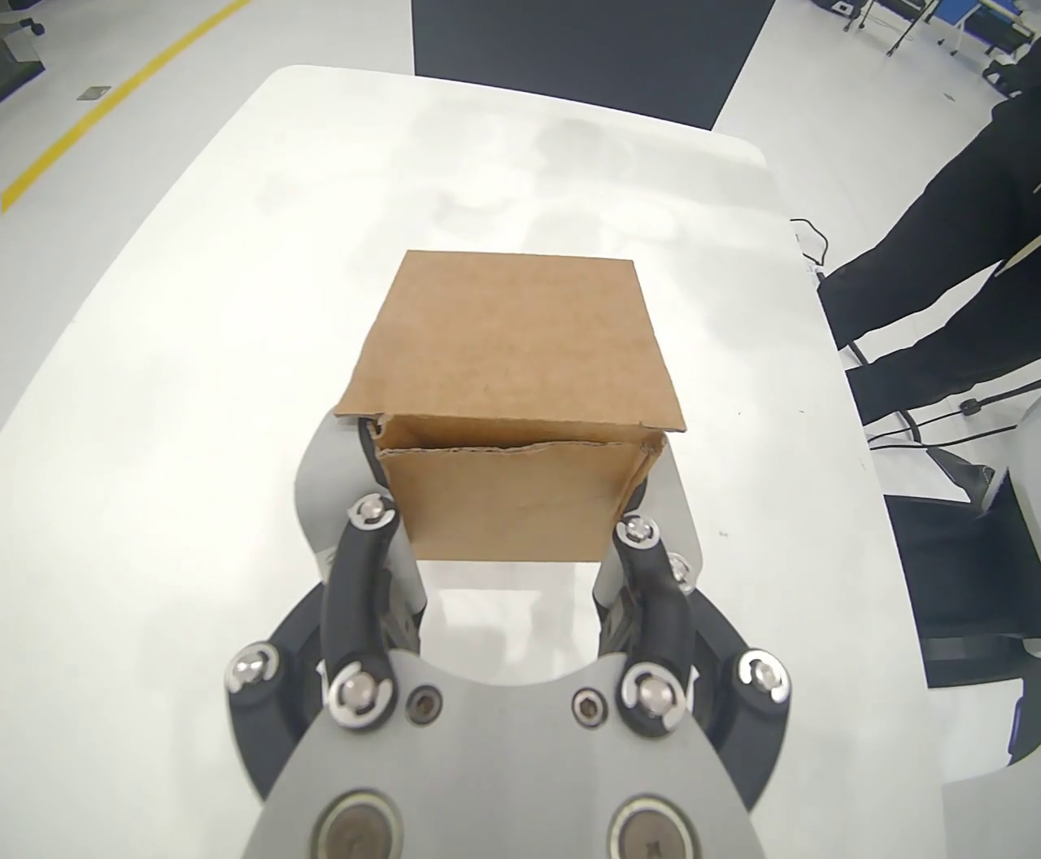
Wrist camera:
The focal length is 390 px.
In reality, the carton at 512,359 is 0.084 m wide.
